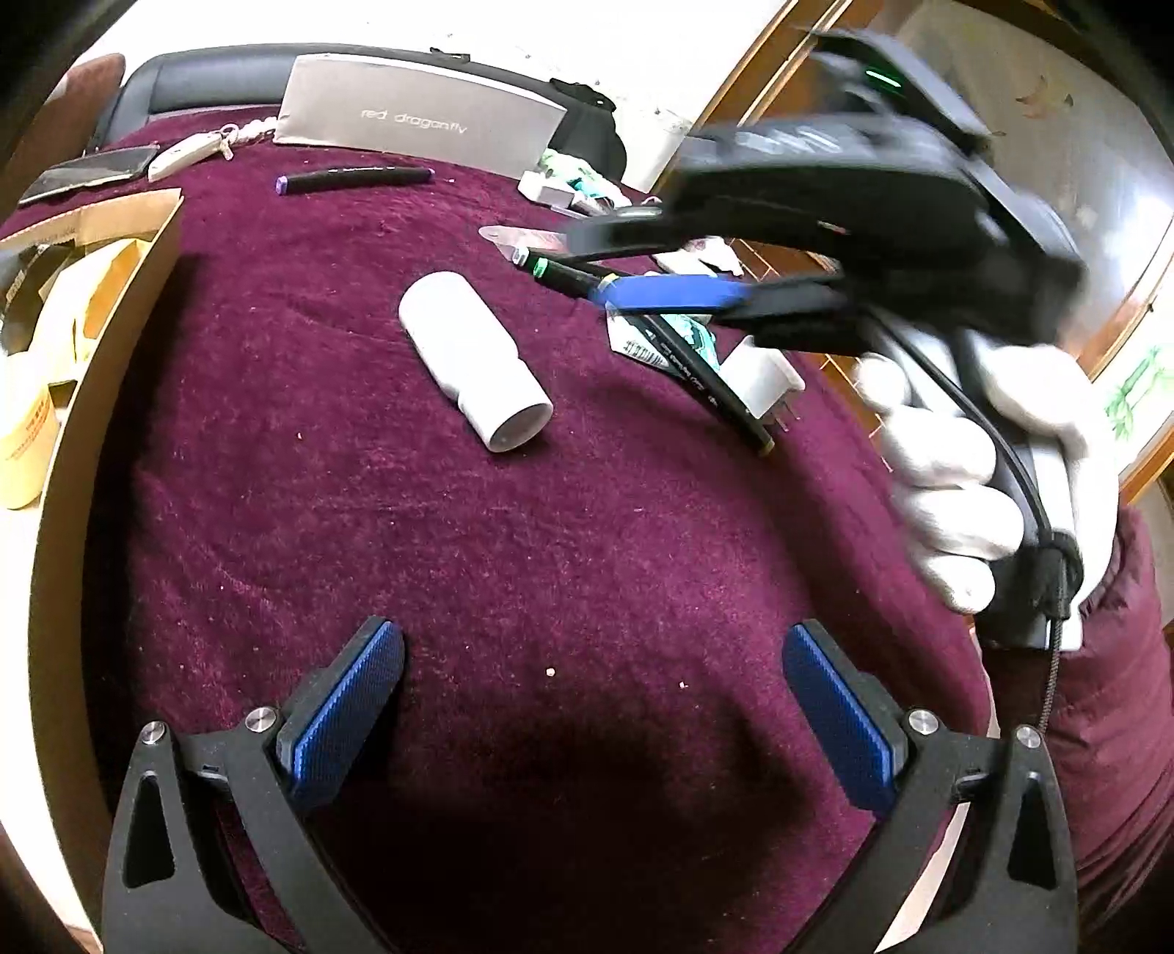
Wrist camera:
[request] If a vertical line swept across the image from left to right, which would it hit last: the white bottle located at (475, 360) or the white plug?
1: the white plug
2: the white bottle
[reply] 1
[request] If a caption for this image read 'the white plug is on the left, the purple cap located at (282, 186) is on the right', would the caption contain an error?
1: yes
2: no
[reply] 1
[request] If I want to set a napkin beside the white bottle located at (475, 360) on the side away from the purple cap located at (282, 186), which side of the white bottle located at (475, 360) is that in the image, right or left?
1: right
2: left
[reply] 1
